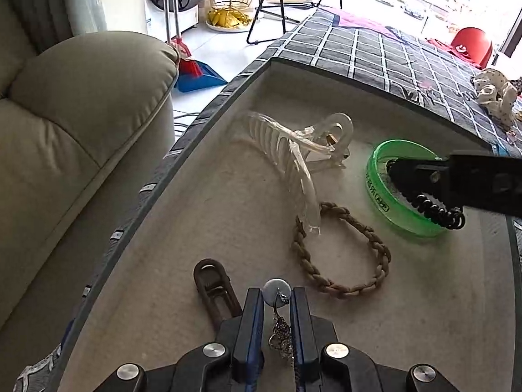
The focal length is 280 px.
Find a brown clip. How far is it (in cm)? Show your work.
Pixel: (212, 290)
Edge pixels: (201, 299), (232, 287)
Apparent size = sqrt((232 - 201)**2 + (299 - 287)**2) = 33 px
True size ~ 1.6 cm
Depth = focal length * true size / apparent size = 280 * 1.6 / 33 = 13.6 cm
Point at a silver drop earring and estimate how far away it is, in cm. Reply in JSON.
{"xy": [280, 322], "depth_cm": 12.7}
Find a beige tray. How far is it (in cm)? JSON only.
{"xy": [166, 271], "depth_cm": 13.5}
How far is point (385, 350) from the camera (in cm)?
12.8
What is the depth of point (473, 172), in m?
0.123
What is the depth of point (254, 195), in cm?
16.7
